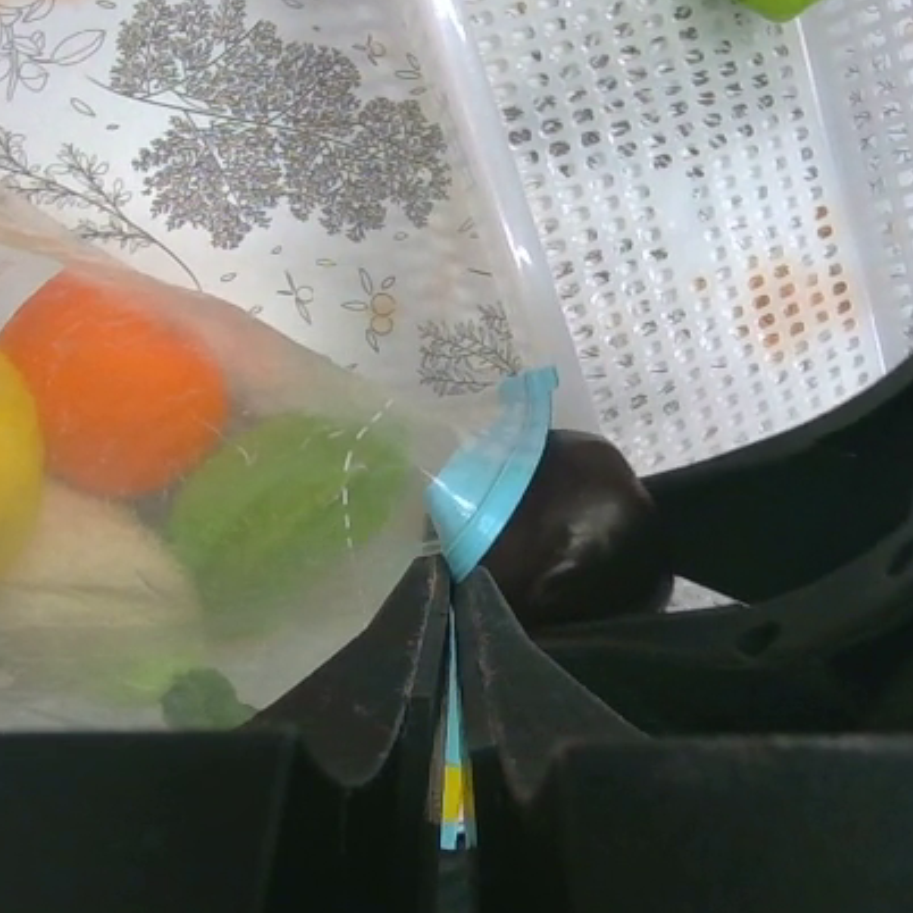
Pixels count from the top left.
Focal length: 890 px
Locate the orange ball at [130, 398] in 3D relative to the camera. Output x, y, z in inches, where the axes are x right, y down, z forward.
(-3.8, -0.9, 10.2)
